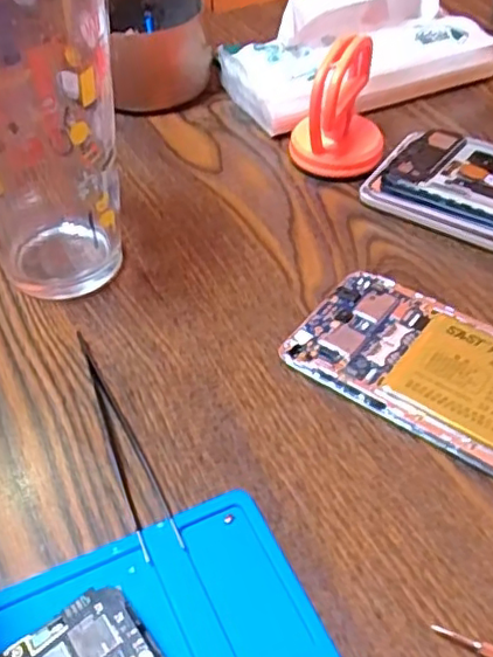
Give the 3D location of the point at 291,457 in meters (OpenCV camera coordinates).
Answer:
(0.018, 0.052, 0.267)

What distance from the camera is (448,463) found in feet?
0.860

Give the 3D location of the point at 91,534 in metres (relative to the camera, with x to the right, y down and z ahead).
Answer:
(-0.057, 0.076, 0.245)

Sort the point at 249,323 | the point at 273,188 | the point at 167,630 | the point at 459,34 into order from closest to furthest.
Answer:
the point at 167,630
the point at 249,323
the point at 273,188
the point at 459,34

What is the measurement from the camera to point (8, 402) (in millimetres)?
289

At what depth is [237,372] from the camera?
298 mm

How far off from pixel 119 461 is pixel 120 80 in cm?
26.9

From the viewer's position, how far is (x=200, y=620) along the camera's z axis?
0.727ft

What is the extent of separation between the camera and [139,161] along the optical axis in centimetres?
41.9

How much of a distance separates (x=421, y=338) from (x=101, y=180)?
0.506ft

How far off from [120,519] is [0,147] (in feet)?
0.629

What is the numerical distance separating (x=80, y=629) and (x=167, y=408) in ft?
0.333

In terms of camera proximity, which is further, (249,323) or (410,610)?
(249,323)

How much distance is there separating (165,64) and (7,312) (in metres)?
0.209

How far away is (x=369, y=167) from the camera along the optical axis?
0.389 meters

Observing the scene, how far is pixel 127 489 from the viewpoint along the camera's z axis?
0.849 feet

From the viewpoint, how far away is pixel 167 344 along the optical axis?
31.0 cm

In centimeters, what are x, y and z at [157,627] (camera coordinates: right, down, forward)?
(-3.0, 10.0, 22.1)

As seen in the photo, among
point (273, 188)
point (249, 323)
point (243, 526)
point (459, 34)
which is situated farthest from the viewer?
point (459, 34)

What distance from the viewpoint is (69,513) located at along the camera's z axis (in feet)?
0.821

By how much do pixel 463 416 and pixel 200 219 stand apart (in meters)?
0.181

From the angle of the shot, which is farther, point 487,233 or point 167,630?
point 487,233

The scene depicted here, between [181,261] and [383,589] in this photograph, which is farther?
[181,261]
